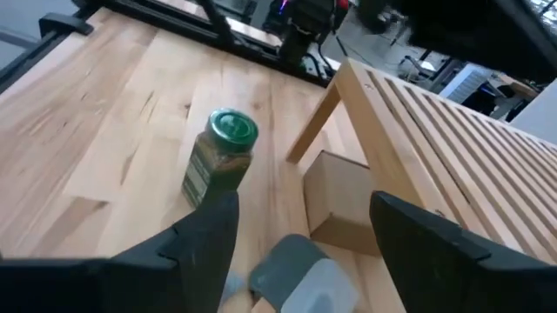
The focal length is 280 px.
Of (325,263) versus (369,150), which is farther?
(325,263)

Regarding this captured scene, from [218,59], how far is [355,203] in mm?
364

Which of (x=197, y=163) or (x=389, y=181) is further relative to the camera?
(x=197, y=163)

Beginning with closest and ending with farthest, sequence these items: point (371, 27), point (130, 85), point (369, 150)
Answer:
point (371, 27) → point (369, 150) → point (130, 85)

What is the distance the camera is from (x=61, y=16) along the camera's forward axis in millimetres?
409

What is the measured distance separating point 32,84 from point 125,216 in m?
0.20

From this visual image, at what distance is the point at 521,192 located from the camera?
0.723 feet

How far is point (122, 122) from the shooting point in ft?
1.09

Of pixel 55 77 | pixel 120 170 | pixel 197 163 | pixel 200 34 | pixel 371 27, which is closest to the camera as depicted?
pixel 371 27

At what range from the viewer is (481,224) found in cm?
17.1

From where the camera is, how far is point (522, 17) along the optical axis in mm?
150

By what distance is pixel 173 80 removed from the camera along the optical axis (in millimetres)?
425

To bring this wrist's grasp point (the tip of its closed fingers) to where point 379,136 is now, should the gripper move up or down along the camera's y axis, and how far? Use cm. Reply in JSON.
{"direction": "up", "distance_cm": 3.4}

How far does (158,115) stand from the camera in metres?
0.36

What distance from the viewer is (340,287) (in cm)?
27.2

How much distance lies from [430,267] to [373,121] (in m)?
0.17

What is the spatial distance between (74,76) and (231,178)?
258mm

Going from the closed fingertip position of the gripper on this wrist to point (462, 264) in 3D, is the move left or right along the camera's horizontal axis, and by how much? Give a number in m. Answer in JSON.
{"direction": "right", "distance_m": 0.029}

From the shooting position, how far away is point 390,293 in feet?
1.05

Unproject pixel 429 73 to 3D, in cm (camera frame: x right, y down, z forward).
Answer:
(184.0, -100.1, 338.7)

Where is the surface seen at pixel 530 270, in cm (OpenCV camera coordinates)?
(4.1, 1.9, 4.6)

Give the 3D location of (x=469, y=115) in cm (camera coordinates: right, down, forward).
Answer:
(22.2, -4.8, 32.2)

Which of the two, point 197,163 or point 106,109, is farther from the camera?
point 106,109

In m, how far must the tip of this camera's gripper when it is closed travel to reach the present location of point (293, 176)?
0.28

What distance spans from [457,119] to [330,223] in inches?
6.79

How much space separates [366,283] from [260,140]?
0.752ft

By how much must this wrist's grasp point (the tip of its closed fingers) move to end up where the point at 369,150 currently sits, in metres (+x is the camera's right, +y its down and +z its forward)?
(0.063, -0.023, 0.115)
